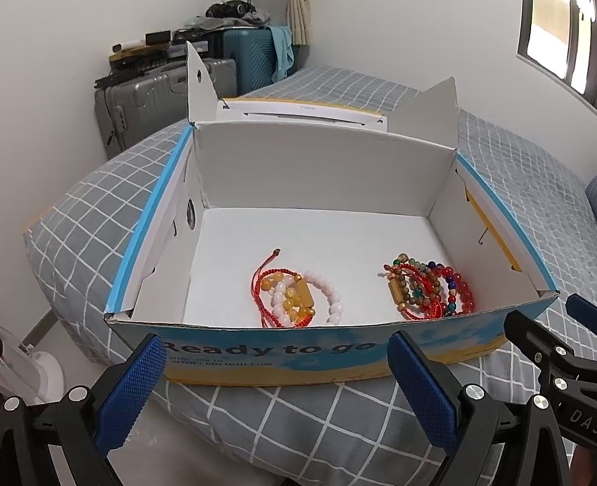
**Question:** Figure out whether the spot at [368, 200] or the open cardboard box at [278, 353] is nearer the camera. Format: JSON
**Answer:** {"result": "open cardboard box at [278, 353]"}

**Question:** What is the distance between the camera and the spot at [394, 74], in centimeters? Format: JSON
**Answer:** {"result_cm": 105.8}

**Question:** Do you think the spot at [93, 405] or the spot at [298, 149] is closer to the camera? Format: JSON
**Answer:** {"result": "spot at [93, 405]"}

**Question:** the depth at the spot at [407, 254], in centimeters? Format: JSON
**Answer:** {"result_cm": 33.2}

